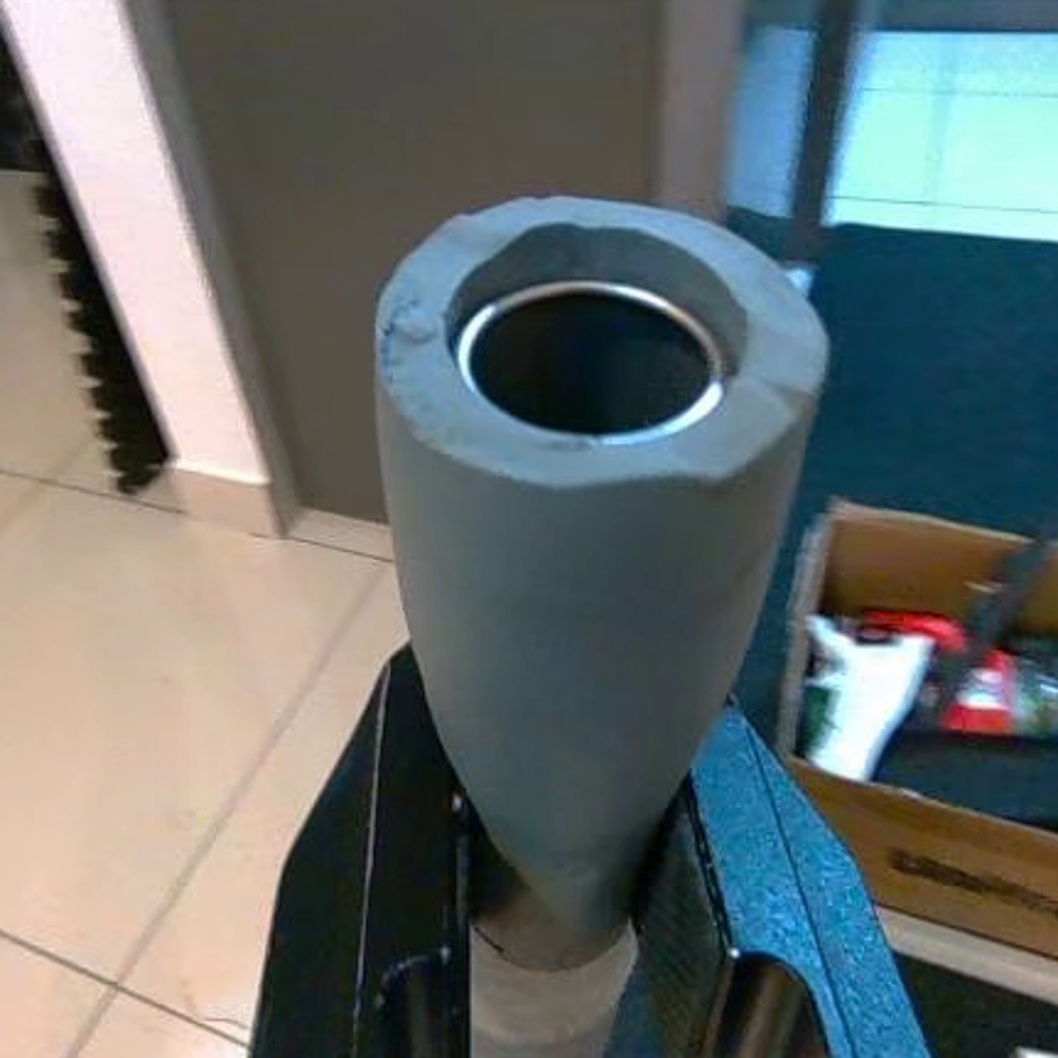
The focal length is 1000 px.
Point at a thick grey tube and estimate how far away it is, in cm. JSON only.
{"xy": [553, 715], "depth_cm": 6.4}
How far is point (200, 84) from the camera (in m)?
0.923
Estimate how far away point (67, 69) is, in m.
0.931
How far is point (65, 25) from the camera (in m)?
0.906
